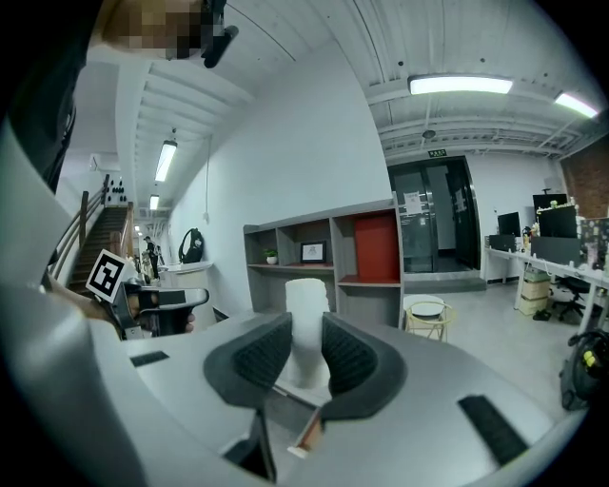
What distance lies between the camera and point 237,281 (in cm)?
128.9

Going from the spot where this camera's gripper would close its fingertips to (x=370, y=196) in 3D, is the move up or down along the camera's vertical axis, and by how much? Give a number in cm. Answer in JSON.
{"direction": "up", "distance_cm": 27.4}

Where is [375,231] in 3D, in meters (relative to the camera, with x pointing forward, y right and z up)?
(0.589, 0.288, 0.049)

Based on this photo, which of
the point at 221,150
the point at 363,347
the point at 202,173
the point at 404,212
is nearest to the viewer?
the point at 363,347

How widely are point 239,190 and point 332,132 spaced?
0.93 metres

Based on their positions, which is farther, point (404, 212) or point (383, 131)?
point (404, 212)

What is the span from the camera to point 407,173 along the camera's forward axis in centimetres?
262.8

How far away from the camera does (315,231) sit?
788mm

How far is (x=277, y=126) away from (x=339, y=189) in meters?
0.77

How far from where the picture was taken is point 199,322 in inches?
44.03

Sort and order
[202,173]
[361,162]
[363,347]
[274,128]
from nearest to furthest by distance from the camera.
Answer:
[363,347] → [361,162] → [274,128] → [202,173]

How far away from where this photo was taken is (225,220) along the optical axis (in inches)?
52.81

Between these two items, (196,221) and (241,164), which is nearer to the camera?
(241,164)

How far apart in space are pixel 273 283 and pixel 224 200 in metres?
1.05

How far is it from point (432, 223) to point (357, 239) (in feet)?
10.06

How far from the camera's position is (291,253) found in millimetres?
848

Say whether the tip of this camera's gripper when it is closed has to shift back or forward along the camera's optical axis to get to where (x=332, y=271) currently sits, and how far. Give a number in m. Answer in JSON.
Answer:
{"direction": "forward", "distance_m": 0.635}

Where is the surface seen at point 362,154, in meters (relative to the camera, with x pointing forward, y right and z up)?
(0.632, 0.267, 0.445)

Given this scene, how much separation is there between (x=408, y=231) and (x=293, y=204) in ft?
9.71

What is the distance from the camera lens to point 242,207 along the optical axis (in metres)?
1.17

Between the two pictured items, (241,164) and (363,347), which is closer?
(363,347)

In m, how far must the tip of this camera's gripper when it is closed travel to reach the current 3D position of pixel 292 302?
0.008

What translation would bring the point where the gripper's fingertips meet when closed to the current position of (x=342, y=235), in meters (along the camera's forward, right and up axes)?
(0.568, 0.166, 0.089)

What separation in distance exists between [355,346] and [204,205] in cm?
226.3

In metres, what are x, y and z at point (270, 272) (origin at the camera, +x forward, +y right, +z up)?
(0.991, -0.272, -0.211)

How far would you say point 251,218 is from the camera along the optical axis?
1.10 metres

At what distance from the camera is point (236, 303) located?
135.1cm
